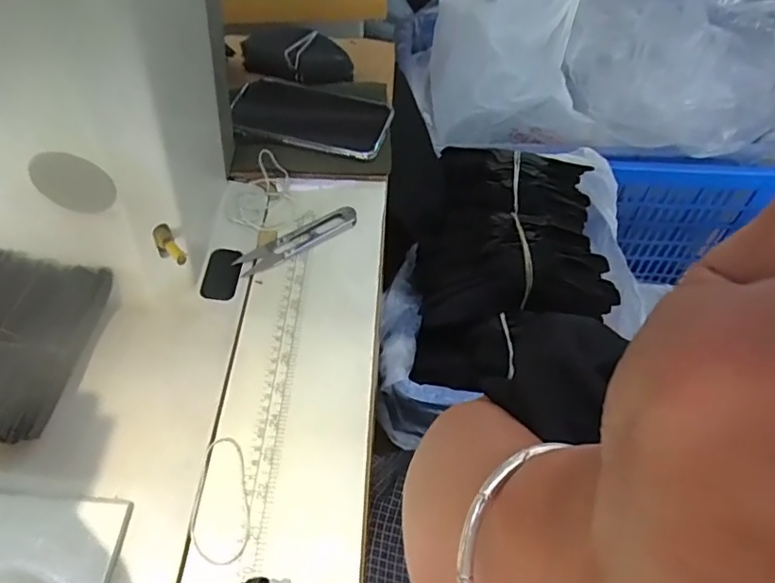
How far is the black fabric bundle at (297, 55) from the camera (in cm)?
61.2
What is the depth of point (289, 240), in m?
0.48
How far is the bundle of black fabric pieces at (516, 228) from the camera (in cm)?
65.3
